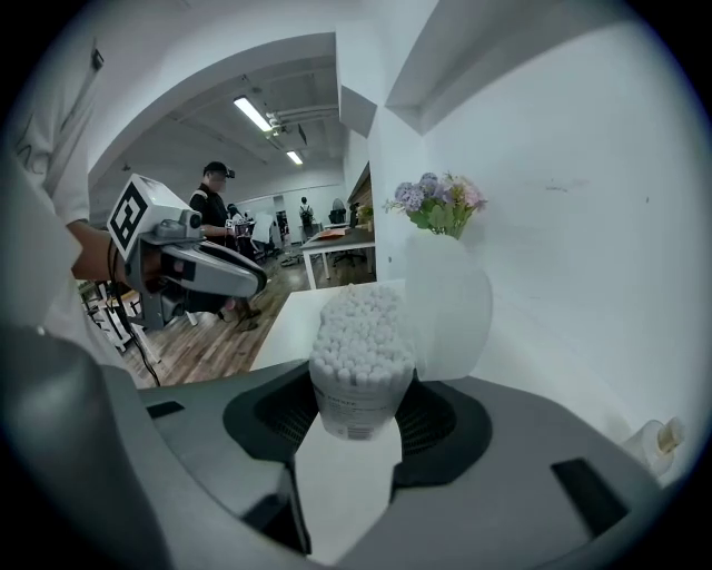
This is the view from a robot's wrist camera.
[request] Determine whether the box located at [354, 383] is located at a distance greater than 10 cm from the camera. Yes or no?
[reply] no
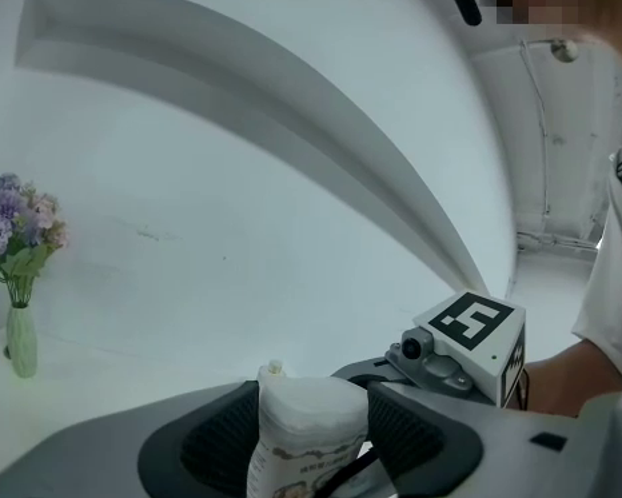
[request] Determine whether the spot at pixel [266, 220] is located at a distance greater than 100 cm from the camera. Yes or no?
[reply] no
